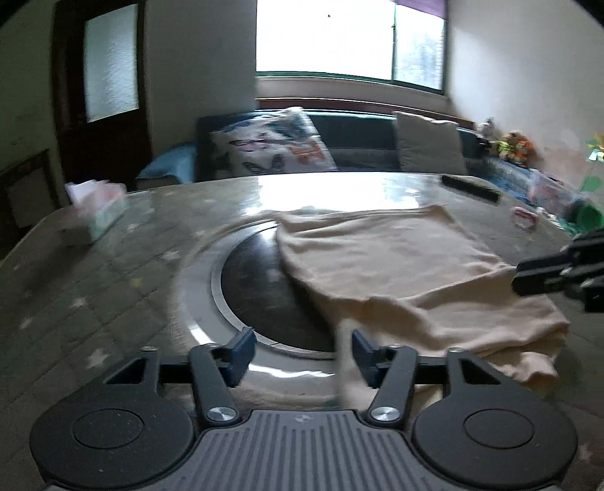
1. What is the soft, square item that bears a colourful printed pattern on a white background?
It is a cushion.
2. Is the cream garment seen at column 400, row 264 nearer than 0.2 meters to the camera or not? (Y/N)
N
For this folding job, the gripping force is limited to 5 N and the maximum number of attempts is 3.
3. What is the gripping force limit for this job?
5 N
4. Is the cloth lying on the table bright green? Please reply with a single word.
No
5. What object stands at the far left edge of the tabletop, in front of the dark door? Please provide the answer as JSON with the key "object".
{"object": "tissue box"}
